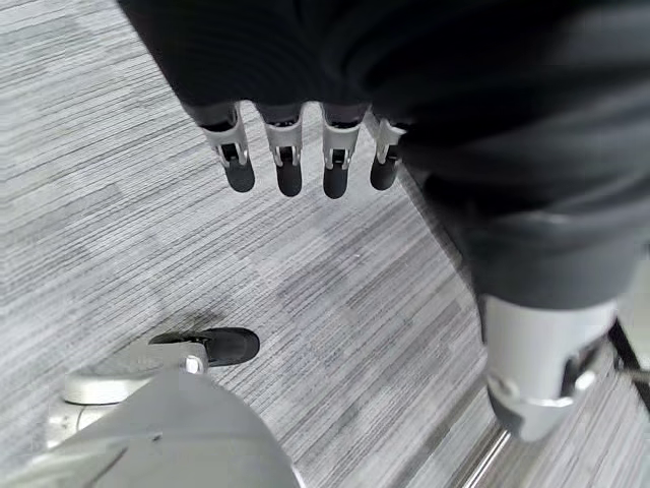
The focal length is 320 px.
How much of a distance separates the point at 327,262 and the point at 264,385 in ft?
0.915

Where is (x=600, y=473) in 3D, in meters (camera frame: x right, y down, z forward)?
(0.796, 0.626, 0.934)

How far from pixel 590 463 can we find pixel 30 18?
1.693 meters

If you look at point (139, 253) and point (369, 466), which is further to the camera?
point (369, 466)

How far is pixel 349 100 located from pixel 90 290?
61.6 cm

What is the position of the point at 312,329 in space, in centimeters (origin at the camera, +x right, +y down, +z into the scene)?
(-4.2, 14.2, 66.3)

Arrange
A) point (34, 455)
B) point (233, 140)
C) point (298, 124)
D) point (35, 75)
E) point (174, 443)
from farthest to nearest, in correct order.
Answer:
point (35, 75) → point (34, 455) → point (298, 124) → point (233, 140) → point (174, 443)

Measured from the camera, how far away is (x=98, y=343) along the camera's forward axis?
522 millimetres

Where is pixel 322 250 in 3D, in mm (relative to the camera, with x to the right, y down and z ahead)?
(-22, -26, 700)

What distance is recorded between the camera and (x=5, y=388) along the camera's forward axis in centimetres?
46.8

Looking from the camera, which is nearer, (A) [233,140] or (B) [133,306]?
(A) [233,140]

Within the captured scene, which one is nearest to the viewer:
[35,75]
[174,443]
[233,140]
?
[174,443]

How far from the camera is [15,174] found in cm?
51.6

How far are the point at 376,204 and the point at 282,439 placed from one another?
21.46 inches

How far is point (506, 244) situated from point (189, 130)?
0.715 m

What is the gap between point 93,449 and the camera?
0.076 m

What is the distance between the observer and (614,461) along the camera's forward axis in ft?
3.171

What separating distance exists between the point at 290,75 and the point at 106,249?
2.018ft

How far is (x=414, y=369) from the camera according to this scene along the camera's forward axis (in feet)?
2.444

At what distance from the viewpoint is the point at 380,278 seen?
2.453ft

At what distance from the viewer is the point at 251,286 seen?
63.0 centimetres

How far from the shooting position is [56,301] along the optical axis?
0.510m

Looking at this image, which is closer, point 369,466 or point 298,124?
point 298,124
